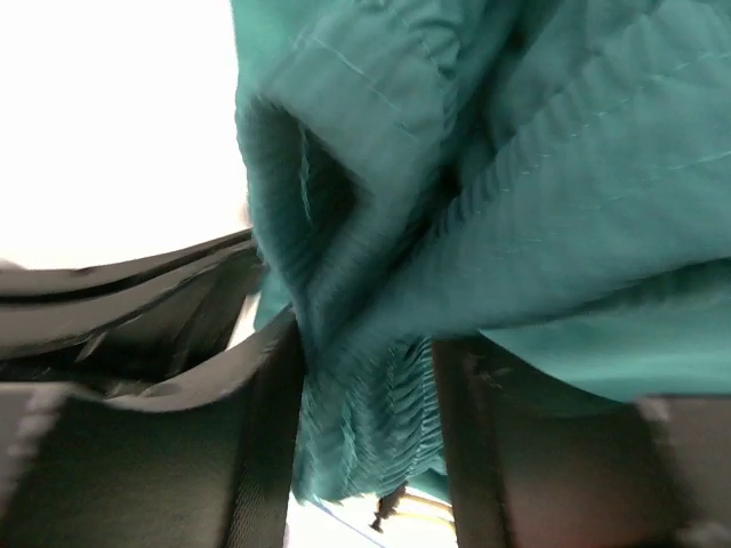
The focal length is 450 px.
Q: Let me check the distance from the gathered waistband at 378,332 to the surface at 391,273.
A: 1.6 cm
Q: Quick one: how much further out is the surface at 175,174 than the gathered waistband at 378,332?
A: 12.9 cm
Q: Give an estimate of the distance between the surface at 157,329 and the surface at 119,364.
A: 2.0 cm
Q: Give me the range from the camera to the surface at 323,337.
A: 12.5 cm
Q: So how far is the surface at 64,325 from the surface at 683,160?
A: 20.0 cm
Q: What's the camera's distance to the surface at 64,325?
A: 16.8 cm
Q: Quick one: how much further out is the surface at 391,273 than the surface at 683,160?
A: 3.9 cm
